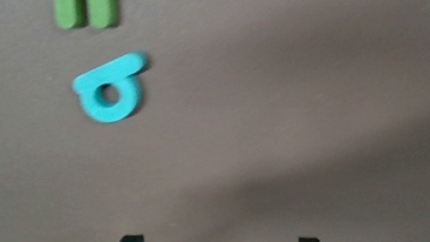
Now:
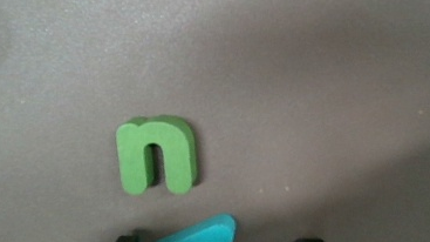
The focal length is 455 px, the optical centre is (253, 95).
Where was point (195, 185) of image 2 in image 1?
[113, 26]
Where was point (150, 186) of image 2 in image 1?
[79, 26]
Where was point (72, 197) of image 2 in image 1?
[18, 37]
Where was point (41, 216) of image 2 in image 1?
out of view
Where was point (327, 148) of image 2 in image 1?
[216, 0]
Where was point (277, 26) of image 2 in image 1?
out of view
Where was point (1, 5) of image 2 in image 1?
out of view
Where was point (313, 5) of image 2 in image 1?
out of view
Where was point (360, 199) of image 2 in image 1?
[241, 42]
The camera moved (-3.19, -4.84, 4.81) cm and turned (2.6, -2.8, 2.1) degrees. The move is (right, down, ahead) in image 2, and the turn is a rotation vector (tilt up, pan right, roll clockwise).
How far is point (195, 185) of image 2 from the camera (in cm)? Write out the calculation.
Same point in image 1: (113, 26)
Lens distortion: small
With the camera's turn undone = (113, 26) rotated by (-2.6, 2.8, -2.1) degrees = (136, 52)
Shift in y = 52 - 185 = -133 px
Pixels from centre = 52 - 95 = -43 px
Depth = (focal length · move down - pixels from centre · move ahead) / shift = (455 · (-4.84) - (-43) · 4.81) / (-133) = (-2202.2 - (-206.83)) / (-133) = -1995.37 / (-133) = 15.0 cm
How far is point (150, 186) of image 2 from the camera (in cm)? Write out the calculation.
Same point in image 1: (79, 26)
Lens distortion: small
With the camera's turn undone = (79, 26) rotated by (-2.6, 2.8, -2.1) degrees = (103, 54)
Shift in y = 54 - 186 = -132 px
Pixels from centre = 54 - 95 = -41 px
Depth = (focal length · move down - pixels from centre · move ahead) / shift = (455 · (-4.84) - (-41) · 4.81) / (-132) = (-2202.2 - (-197.21)) / (-132) = -2004.99 / (-132) = 15.2 cm
